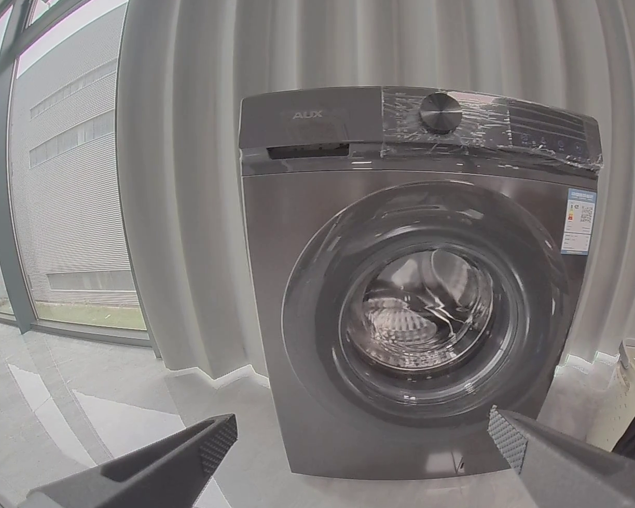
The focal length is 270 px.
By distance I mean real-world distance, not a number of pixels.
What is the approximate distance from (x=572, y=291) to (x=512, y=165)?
25.6 cm

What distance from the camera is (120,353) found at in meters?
1.21

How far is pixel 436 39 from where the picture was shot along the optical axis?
2.135ft

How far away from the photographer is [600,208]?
0.63 metres

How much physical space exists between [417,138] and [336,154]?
4.50 inches

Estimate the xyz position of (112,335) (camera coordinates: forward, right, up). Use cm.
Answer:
(131.8, -118.7, -42.9)

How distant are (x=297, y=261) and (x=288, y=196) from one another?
10.0 cm

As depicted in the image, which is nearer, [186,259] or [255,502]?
[255,502]

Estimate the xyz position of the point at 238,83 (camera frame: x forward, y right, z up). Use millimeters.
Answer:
(742, -246, 513)

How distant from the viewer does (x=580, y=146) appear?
289 millimetres

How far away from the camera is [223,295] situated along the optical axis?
0.95m

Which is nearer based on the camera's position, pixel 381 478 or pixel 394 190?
pixel 394 190

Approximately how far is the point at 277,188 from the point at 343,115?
5.58 inches

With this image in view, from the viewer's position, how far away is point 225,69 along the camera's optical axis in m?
0.74

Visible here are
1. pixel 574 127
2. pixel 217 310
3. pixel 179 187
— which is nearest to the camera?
pixel 574 127

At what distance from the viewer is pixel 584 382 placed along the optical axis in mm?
679

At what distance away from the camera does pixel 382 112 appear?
13.76 inches

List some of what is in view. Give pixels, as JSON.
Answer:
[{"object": "large window", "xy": [57, 152]}, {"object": "machine", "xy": [419, 276]}]
